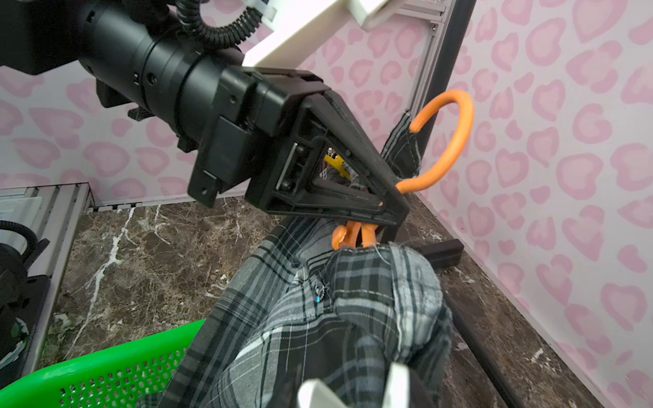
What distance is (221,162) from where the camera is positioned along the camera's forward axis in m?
0.14

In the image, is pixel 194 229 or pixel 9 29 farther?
pixel 194 229

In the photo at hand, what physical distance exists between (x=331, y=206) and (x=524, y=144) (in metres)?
0.54

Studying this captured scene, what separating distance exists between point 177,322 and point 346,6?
459mm

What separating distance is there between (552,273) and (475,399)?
26.0cm

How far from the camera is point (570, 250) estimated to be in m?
0.51

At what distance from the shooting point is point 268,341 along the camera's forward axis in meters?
0.17

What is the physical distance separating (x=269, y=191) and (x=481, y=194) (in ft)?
2.01

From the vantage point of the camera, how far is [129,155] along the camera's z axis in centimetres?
64.0

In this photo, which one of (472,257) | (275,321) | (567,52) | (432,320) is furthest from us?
(472,257)

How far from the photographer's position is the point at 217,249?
0.57m

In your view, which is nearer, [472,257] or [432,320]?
[432,320]

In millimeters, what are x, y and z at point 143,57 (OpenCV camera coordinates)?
(-93, -71, 163)

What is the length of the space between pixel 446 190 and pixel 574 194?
0.28 metres

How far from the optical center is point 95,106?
570 mm

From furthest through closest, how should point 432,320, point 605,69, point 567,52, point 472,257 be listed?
point 472,257
point 567,52
point 605,69
point 432,320

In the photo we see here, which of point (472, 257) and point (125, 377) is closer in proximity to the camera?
point (125, 377)

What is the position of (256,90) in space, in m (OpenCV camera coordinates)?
(-0.029, -0.046, 0.133)

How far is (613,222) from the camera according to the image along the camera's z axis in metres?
0.44

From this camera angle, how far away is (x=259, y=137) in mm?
146

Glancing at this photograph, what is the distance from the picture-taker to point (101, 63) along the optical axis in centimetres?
17.2

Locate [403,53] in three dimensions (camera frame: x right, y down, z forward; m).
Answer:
(0.186, -0.334, 0.708)

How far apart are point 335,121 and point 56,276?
1.764 feet
